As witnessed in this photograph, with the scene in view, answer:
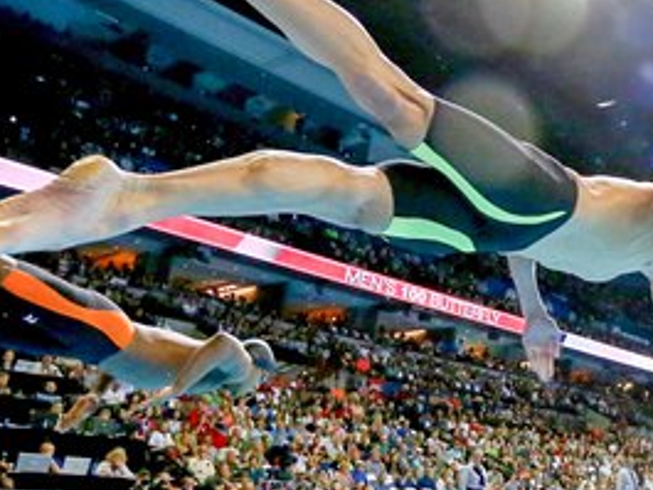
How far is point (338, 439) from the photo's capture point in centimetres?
1396

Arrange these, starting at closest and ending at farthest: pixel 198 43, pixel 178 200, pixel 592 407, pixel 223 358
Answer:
1. pixel 178 200
2. pixel 223 358
3. pixel 198 43
4. pixel 592 407

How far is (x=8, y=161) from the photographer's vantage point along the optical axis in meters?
14.1

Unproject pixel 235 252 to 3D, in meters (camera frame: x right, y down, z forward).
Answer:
(-1.79, 0.16, 16.75)

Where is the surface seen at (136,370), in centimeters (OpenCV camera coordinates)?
(-73, 49, 325)

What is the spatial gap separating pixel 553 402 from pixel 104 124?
1431 cm

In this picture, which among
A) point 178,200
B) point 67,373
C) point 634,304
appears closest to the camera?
point 178,200

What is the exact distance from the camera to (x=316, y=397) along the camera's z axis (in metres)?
15.7

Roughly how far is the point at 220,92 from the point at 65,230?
20.9 metres

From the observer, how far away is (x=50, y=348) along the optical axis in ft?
10.1

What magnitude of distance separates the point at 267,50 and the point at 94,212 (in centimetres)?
1889

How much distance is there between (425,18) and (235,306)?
761cm

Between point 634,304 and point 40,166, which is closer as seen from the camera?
point 40,166

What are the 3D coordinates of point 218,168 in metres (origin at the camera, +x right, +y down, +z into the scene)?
(-0.27, -0.19, 2.18)

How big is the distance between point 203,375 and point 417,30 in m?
16.5

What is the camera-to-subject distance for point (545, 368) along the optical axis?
132 inches

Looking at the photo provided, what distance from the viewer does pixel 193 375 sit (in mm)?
3054

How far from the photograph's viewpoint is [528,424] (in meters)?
20.2

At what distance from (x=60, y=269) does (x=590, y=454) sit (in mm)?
12984

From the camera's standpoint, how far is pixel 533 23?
686 inches

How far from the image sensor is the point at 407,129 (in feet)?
7.72

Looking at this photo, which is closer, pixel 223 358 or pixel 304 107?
pixel 223 358
